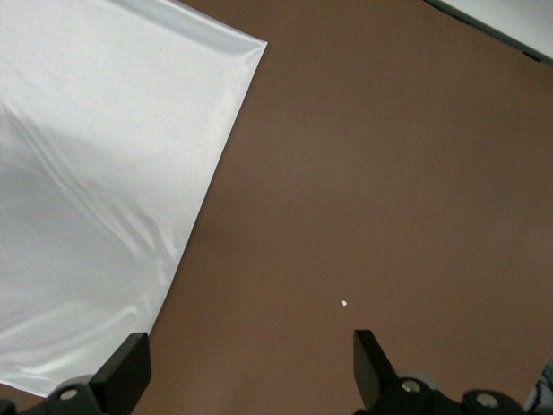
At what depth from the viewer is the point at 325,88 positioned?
1.884 feet

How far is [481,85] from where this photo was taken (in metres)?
0.60

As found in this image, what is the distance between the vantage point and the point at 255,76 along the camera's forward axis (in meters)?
0.56

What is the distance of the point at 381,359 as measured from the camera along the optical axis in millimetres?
121

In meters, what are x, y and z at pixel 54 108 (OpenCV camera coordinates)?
(-0.348, -0.156, 0.539)

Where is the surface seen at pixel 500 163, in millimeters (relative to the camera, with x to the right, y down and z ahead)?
(403, -79, 620)

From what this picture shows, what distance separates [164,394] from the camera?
618 mm

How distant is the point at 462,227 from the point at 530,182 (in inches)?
5.85

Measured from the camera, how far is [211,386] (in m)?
0.62

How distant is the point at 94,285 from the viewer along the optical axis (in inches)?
22.83

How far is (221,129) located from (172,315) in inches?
12.97

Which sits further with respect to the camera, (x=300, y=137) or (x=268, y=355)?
(x=268, y=355)

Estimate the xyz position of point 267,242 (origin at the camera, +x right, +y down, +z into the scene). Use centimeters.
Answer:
(-1.6, 6.0, 59.9)

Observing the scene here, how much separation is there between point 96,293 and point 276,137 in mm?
402

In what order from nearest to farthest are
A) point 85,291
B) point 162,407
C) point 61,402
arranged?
point 61,402 < point 85,291 < point 162,407

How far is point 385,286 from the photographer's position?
0.63 m

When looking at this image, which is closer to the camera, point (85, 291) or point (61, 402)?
point (61, 402)

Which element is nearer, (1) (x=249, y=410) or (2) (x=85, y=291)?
(2) (x=85, y=291)

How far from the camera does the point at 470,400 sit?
0.317 feet

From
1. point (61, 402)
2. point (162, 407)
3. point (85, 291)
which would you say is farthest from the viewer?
point (162, 407)

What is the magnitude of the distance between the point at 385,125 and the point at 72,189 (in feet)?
1.74

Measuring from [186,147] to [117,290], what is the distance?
0.27 m

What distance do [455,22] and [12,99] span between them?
725mm
